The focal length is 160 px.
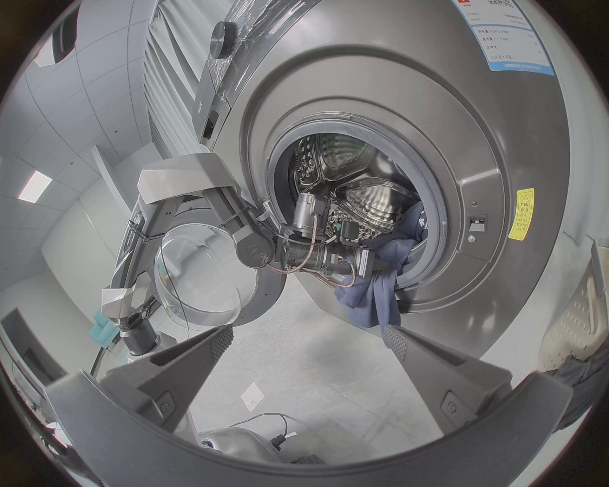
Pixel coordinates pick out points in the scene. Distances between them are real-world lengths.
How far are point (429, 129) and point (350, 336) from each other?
628 mm

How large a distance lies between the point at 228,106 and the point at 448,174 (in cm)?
32.8

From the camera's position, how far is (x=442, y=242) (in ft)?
0.525

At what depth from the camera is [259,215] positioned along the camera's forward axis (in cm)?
39.2

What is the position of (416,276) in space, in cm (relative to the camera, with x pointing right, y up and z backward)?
(17.3, -5.2, -22.2)

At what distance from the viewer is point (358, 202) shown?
584mm

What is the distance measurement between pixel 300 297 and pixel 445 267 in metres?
0.735

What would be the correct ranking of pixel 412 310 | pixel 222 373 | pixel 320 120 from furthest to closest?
pixel 222 373, pixel 412 310, pixel 320 120

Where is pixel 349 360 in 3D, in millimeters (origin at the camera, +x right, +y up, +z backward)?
(149, -398, -478)

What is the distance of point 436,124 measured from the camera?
0.097 m

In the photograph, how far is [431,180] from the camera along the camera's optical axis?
130 millimetres

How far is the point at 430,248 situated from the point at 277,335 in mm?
729

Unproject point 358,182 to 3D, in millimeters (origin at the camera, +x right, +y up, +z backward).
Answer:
(182, 204, -525)

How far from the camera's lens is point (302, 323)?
69.9cm

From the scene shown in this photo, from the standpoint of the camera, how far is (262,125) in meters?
0.222

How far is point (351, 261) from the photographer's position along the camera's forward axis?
26.3cm

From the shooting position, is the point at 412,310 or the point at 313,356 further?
the point at 313,356

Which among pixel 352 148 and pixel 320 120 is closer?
pixel 320 120

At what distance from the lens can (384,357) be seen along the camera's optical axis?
0.428 metres

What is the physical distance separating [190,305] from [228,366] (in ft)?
1.524

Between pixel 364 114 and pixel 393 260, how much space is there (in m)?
0.260

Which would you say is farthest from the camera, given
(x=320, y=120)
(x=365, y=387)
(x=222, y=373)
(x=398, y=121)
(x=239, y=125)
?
(x=222, y=373)

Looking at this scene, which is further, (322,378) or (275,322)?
(275,322)
